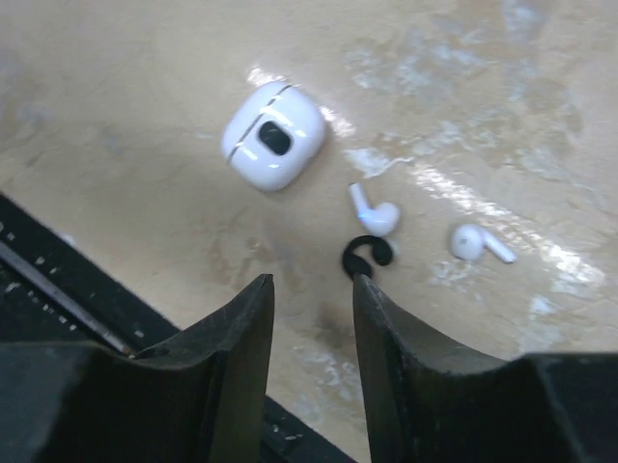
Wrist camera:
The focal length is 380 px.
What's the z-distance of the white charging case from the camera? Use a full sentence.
Looking through the camera, the white charging case is about 19 centimeters away.
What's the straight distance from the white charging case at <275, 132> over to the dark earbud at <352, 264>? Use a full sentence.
From the white charging case at <275, 132> to the dark earbud at <352, 264> it is 8 centimeters.
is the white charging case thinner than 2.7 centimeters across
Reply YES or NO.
NO
